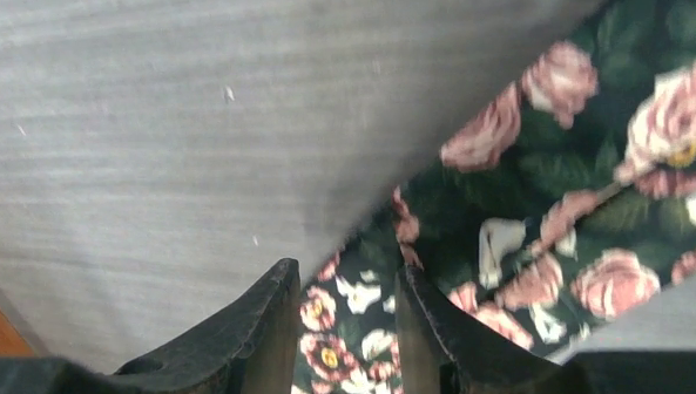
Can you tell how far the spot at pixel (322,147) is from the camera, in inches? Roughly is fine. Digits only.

6

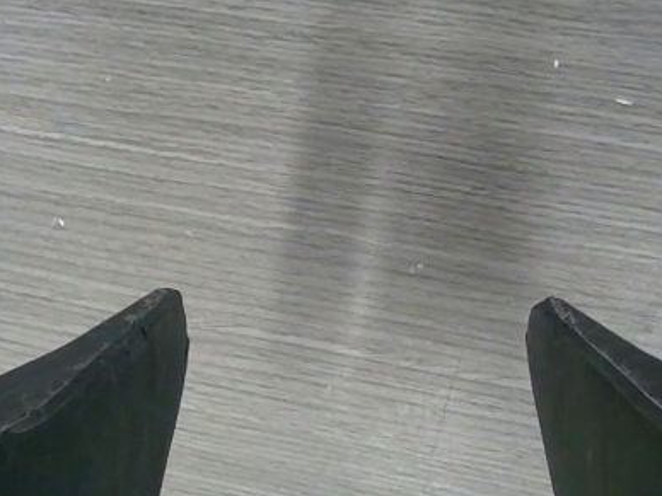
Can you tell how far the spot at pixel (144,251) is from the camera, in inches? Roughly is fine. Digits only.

9

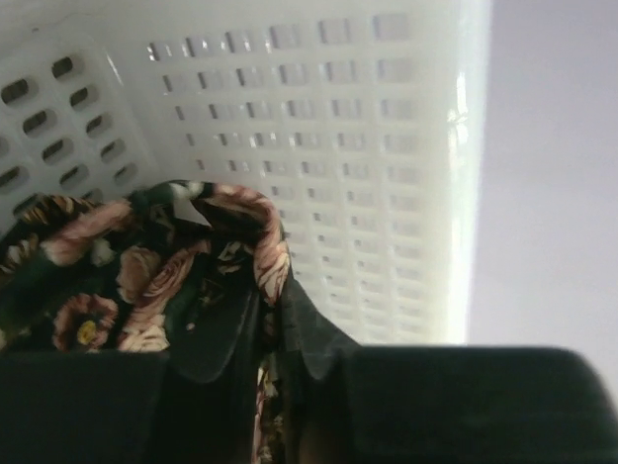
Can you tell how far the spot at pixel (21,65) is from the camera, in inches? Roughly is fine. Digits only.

4

